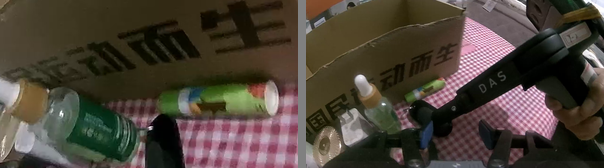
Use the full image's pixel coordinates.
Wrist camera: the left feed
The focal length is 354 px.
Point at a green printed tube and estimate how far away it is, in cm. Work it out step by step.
Location: (216, 103)
Edges: (217, 85), (218, 115)
Size in pixels = √((218 - 217)² + (115 - 85)²) = 30 px
Actual size ≈ 1.4 cm
Distance from the camera = focal length × actual size / size in pixels = 354 × 1.4 / 30 = 16.5 cm
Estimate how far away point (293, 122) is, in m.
0.146
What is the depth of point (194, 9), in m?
0.109
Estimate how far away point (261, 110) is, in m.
0.146
